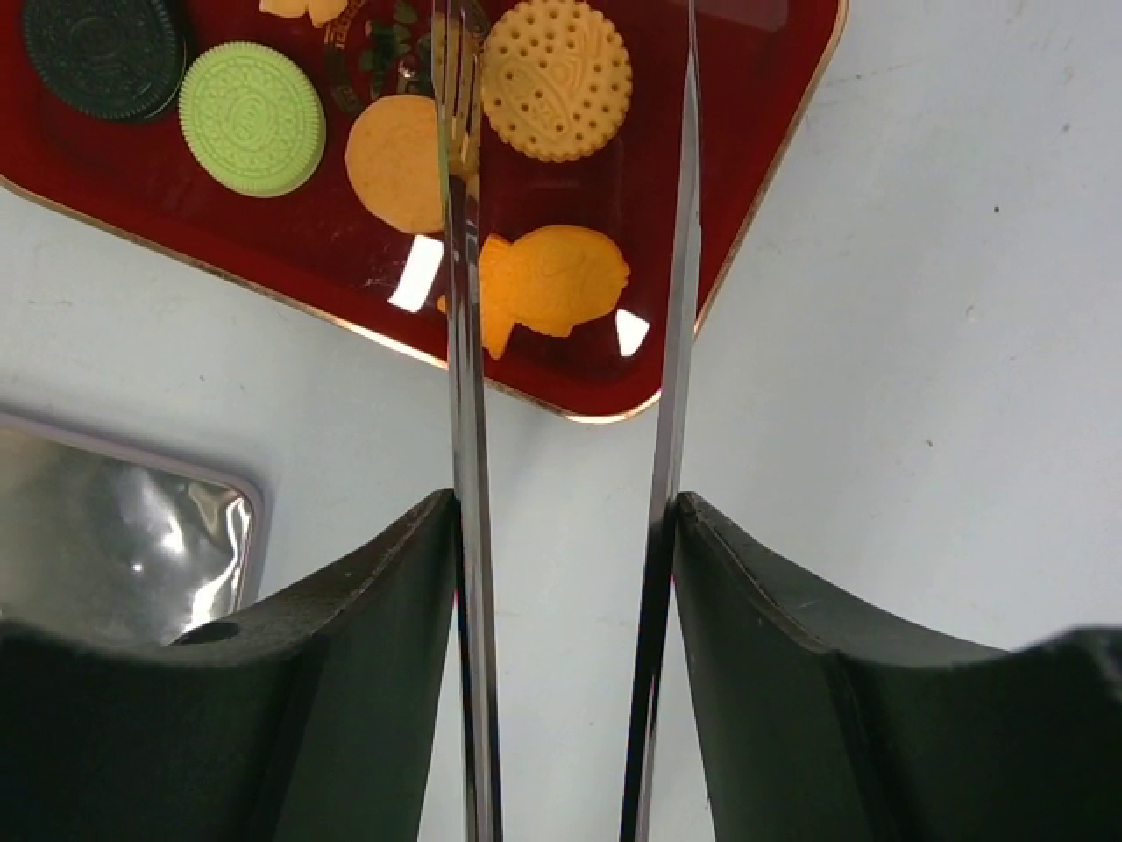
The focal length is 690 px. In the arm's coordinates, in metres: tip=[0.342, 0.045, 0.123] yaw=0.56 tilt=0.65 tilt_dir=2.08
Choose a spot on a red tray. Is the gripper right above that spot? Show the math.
Red tray: at (309, 249)
Where the gripper would land: (556, 413)
Error right in the picture ≈ -0.083 m
Error up in the picture ≈ 0.056 m
Picture right, in the arm's axes = (cos(yaw), sin(yaw)) = (cos(0.56), sin(0.56)) = (0.847, 0.531)
Picture up, in the arm's axes = (-sin(yaw), cos(yaw)) = (-0.531, 0.847)
Move = error right * picture right + error up * picture up = -0.083 * (0.847, 0.531) + 0.056 * (-0.531, 0.847) = (-0.100, 0.003) m
New position = tip + move = (0.342, 0.045) + (-0.100, 0.003) = (0.242, 0.048) m
Distance to move = sqrt((-0.100)^2 + 0.003^2) = 0.100 m
Lined up (within 0.02 m)? 0.100 >= 0.02, so no
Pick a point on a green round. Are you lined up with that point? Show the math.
Green round: at (251, 109)
Where the gripper would land: (556, 413)
Error right in the picture ≈ -0.094 m
Error up in the picture ≈ 0.098 m
Picture right, in the arm's axes = (cos(yaw), sin(yaw)) = (cos(0.56), sin(0.56)) = (0.847, 0.531)
Picture up, in the arm's axes = (-sin(yaw), cos(yaw)) = (-0.531, 0.847)
Move = error right * picture right + error up * picture up = -0.094 * (0.847, 0.531) + 0.098 * (-0.531, 0.847) = (-0.132, 0.033) m
New position = tip + move = (0.342, 0.045) + (-0.132, 0.033) = (0.210, 0.078) m
Distance to move = sqrt((-0.132)^2 + 0.033^2) = 0.136 m
Lined up (within 0.02 m)? 0.136 >= 0.02, so no
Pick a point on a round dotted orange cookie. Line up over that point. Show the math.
Round dotted orange cookie: at (554, 57)
Where the gripper would land: (556, 413)
Error right in the picture ≈ 0.001 m
Error up in the picture ≈ 0.113 m
Picture right, in the arm's axes = (cos(yaw), sin(yaw)) = (cos(0.56), sin(0.56)) = (0.847, 0.531)
Picture up, in the arm's axes = (-sin(yaw), cos(yaw)) = (-0.531, 0.847)
Move = error right * picture right + error up * picture up = 0.001 * (0.847, 0.531) + 0.113 * (-0.531, 0.847) = (-0.059, 0.096) m
New position = tip + move = (0.342, 0.045) + (-0.059, 0.096) = (0.283, 0.141) m
Distance to move = sqrt((-0.059)^2 + 0.096^2) = 0.113 m
Already lined up (within 0.02 m)? 0.113 >= 0.02, so no
